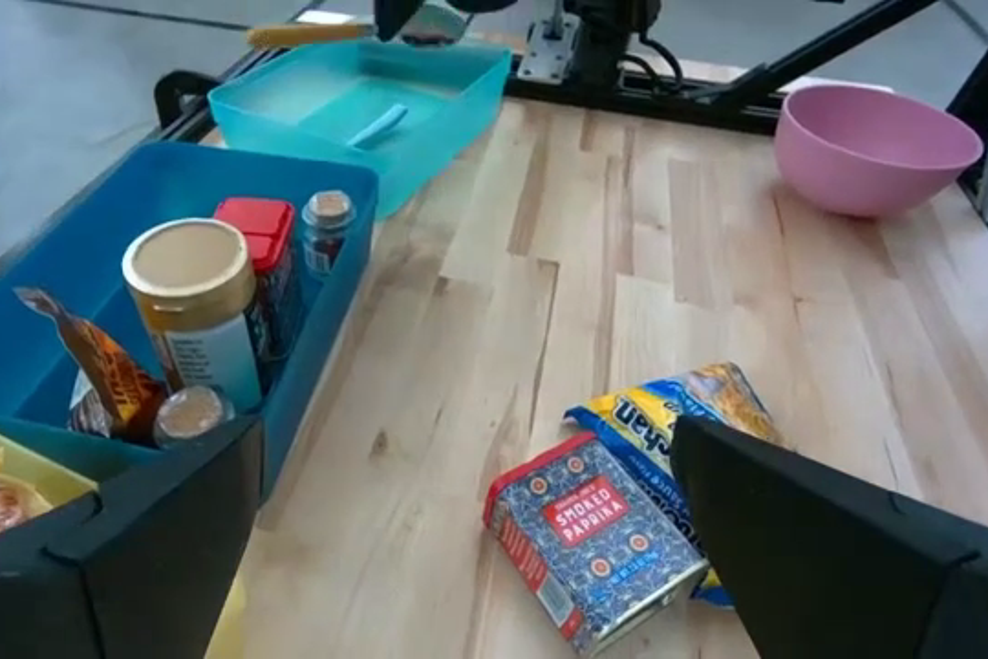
Prompt: Sorting by position in the frame with the highest in the image listed first, which of the brown pouch or the red-capped jar at column 258, row 216 comes first?
Response: the red-capped jar

Prompt: Which word, left or right, makes 'the brown pouch is not to the ___ of the gripper' false from the camera's view?
Response: left

Prompt: Should a hand pushing the brown pouch toward the gripper rest on its right side, camera's view?
Response: no

